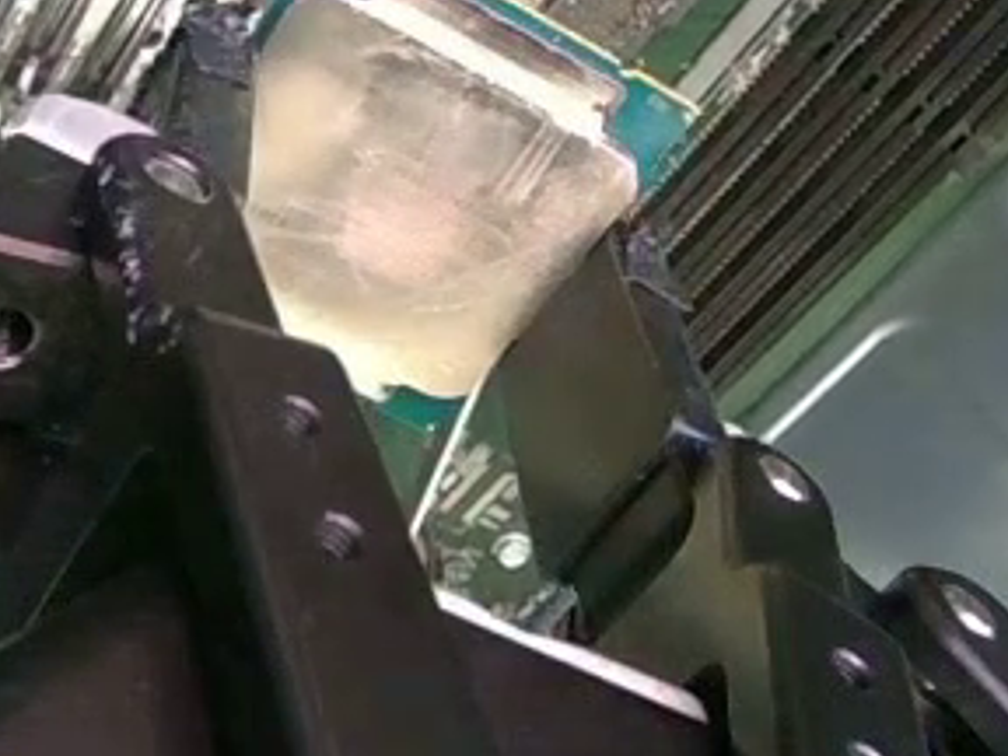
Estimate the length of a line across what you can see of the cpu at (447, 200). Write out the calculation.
Actual size ≈ 4.0 cm
Edge pixels: (253, 88), (568, 270)
Size in pixels = √((568 - 253)² + (270 - 88)²) = 364 px
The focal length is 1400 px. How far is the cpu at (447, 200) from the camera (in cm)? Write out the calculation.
Depth = focal length × actual size / size in pixels = 1400 × 4.0 / 364 = 15.4 cm
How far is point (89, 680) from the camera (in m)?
0.070
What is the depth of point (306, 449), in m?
0.083
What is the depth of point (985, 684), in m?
0.104
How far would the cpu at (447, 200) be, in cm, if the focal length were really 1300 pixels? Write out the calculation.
Depth = focal length × actual size / size in pixels = 1300 × 4.0 / 364 = 14.3 cm
